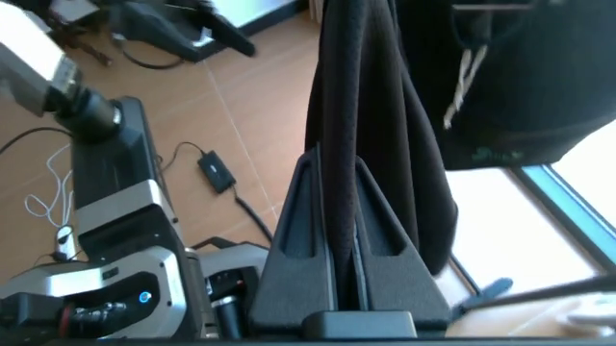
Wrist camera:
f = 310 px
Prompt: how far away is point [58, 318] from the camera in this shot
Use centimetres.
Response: 38

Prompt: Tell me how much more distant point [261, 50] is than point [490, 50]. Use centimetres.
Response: 139

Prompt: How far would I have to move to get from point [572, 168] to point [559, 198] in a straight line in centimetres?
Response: 13

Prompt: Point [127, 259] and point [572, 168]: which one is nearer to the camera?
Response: point [127, 259]

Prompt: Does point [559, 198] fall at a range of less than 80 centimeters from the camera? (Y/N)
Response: N

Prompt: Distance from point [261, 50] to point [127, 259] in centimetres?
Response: 156

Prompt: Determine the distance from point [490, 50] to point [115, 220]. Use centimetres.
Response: 62

